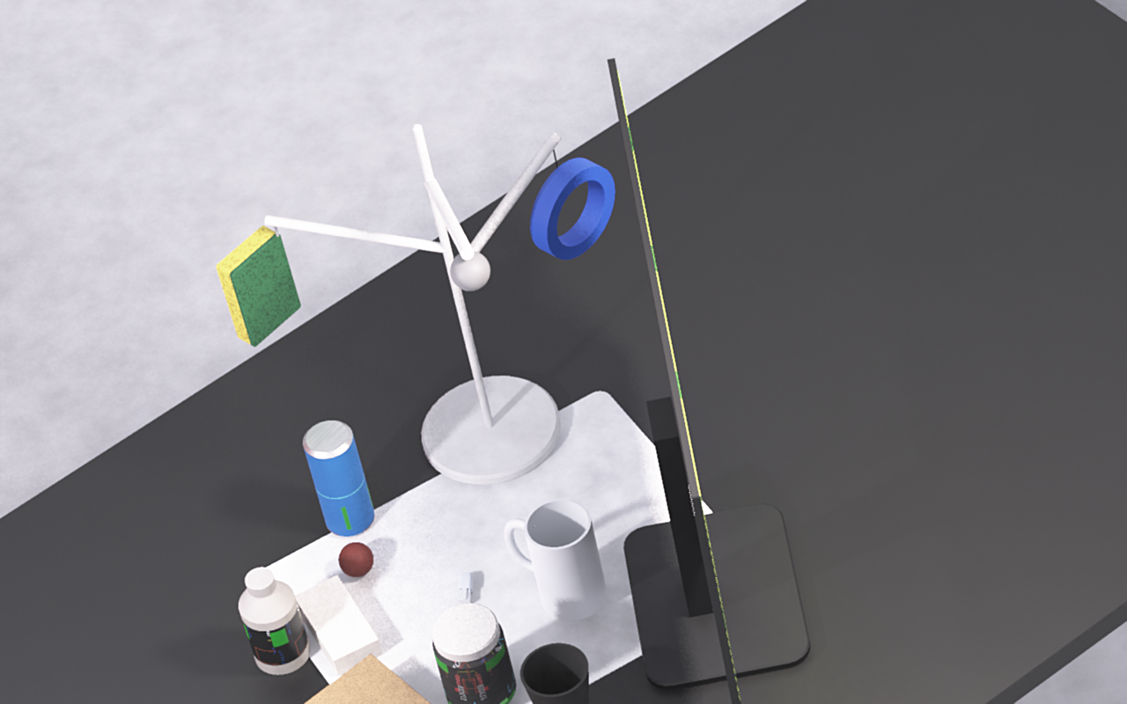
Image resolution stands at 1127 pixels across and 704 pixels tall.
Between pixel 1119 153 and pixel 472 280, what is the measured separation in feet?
2.977

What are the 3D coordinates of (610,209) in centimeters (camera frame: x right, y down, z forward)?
(5.0, -15.3, 451.5)

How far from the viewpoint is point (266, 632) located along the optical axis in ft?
14.205

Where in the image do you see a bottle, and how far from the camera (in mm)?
[273, 623], 4321 mm

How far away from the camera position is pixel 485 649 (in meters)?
4.230

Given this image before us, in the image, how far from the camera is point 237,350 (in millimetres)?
5901

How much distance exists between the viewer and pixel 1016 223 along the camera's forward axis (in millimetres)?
4666

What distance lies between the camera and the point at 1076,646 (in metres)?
4.258

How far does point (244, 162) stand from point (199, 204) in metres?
0.100

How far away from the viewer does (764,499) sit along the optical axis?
4.444 m

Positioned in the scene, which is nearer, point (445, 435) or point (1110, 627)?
point (1110, 627)

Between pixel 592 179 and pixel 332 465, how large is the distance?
40.9 cm

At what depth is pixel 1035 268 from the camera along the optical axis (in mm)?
4615

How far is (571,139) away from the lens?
6.093 metres

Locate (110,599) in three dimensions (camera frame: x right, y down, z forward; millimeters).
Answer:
(-480, 263, 4488)

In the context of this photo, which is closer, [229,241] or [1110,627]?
[1110,627]

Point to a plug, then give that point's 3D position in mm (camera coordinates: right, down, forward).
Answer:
[465, 587], at (-102, 245, 4406)

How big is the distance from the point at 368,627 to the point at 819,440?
524 millimetres
